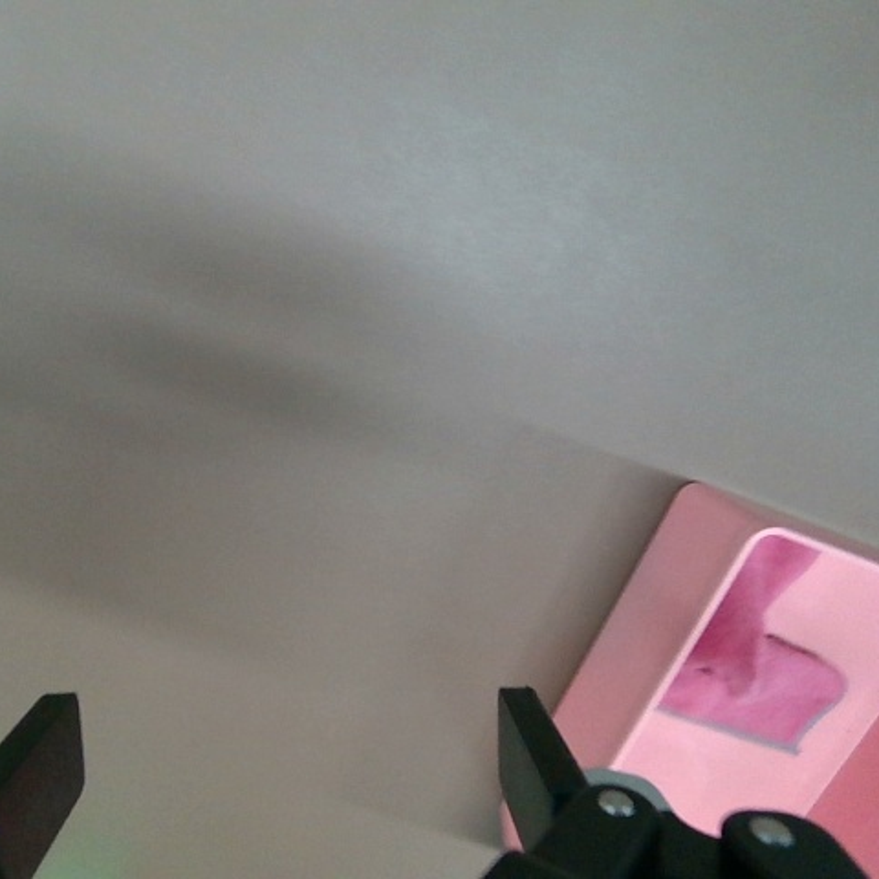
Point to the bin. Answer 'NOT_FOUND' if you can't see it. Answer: (651, 614)
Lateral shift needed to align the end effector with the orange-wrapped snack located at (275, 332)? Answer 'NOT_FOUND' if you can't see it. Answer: NOT_FOUND
